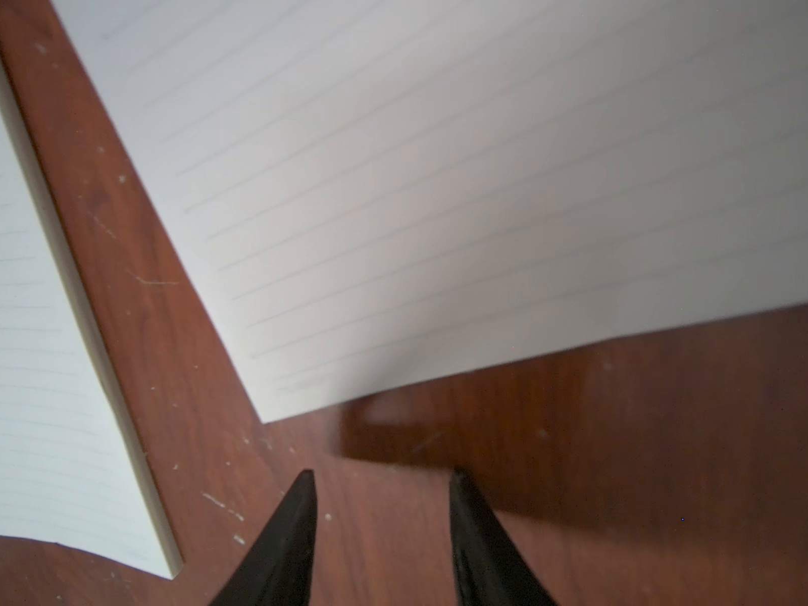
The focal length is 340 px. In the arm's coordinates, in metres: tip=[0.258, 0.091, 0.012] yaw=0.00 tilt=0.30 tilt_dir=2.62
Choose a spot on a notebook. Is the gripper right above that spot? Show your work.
Notebook: at (29, 453)
Where the gripper would land: (396, 484)
Offset right in the image ≈ -0.171 m
Offset up in the image ≈ -0.031 m (as if seen from straight overhead; perspective puts the point's pixel above the landing spot)
Image right, in the arm's axes = (cos(yaw), sin(yaw)) = (cos(0.00), sin(0.00)) = (1.000, 0.000)
Image up, in the arm's axes = (-sin(yaw), cos(yaw)) = (0.000, 1.000)
Move = offset right · image right + offset up · image up = -0.171 · (1.000, 0.000) + (-0.031) · (0.000, 1.000) = (-0.171, -0.031) m
Target = tip + move = (0.258, 0.091) + (-0.171, -0.031) = (0.087, 0.060) m
Length of the move = √((-0.171)² + (-0.031)²) = 0.174 m
Lined up (within 0.02 m)? 0.174 ≥ 0.02, so no
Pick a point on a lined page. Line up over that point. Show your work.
Lined page: at (447, 186)
Where the gripper would land: (396, 484)
Offset right in the image ≈ 0.011 m
Offset up in the image ≈ 0.077 m
Image right, in the arm's axes = (cos(yaw), sin(yaw)) = (cos(0.00), sin(0.00)) = (1.000, 0.000)
Image up, in the arm's axes = (-sin(yaw), cos(yaw)) = (0.000, 1.000)
Move = offset right · image right + offset up · image up = 0.011 · (1.000, 0.000) + 0.077 · (0.000, 1.000) = (0.011, 0.077) m
Target = tip + move = (0.258, 0.091) + (0.011, 0.077) = (0.269, 0.168) m
Length of the move = √(0.011² + 0.077²) = 0.078 m
Lined up already (within 0.02 m)? 0.078 ≥ 0.02, so no
